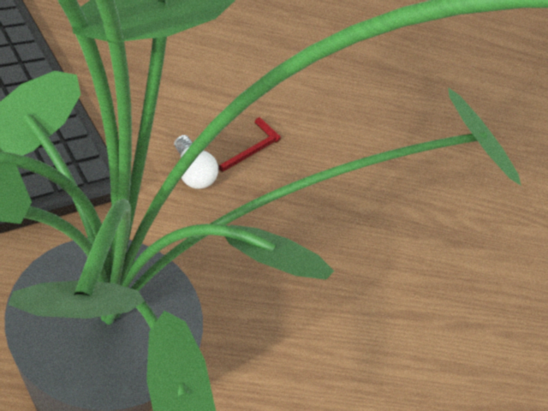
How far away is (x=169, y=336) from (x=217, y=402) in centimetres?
17.8

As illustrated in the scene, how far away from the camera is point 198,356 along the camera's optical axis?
9.34 inches

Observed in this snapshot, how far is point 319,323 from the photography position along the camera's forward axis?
44.7cm

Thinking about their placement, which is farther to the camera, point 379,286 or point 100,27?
point 379,286

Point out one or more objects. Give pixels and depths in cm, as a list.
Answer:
- bulb [199, 168]: 46.5 cm

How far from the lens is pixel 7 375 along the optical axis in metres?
0.37

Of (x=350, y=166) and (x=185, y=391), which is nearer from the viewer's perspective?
(x=185, y=391)

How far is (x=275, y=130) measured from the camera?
1.780ft

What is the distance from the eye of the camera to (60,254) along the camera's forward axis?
0.33 meters

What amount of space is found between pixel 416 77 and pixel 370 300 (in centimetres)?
25.7

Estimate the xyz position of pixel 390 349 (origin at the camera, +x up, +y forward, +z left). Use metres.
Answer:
(-0.093, 0.450, -0.075)

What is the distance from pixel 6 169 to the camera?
0.694 ft

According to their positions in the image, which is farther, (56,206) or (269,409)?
(56,206)

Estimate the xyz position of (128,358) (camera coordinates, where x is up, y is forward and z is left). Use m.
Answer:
(-0.068, 0.311, 0.065)

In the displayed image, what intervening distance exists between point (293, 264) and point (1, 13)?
0.39m

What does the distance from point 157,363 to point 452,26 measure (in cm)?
58.1

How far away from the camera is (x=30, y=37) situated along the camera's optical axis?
1.651 ft

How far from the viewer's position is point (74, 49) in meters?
0.53
